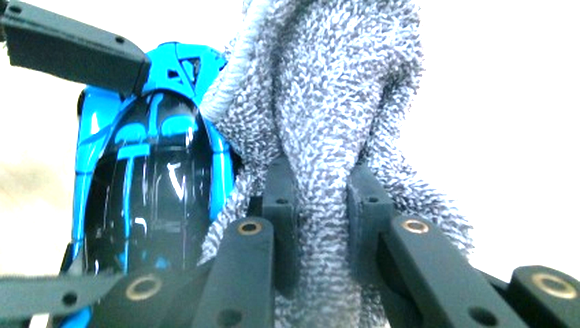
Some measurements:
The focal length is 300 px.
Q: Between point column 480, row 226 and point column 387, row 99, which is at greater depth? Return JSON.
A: {"result": "point column 480, row 226"}
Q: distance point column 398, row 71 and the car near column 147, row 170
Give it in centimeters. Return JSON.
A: {"result_cm": 8.3}
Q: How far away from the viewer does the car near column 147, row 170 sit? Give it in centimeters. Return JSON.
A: {"result_cm": 9.6}
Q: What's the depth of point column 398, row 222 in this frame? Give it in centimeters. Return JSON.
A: {"result_cm": 6.4}
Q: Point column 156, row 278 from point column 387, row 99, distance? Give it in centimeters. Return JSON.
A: {"result_cm": 7.4}
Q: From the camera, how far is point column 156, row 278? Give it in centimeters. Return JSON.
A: {"result_cm": 5.4}
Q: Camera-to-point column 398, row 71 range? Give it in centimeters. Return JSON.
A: {"result_cm": 8.4}
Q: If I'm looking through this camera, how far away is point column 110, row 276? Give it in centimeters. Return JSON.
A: {"result_cm": 7.5}
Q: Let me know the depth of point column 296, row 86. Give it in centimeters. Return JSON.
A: {"result_cm": 8.0}
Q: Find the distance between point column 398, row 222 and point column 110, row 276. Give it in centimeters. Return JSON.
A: {"result_cm": 7.2}
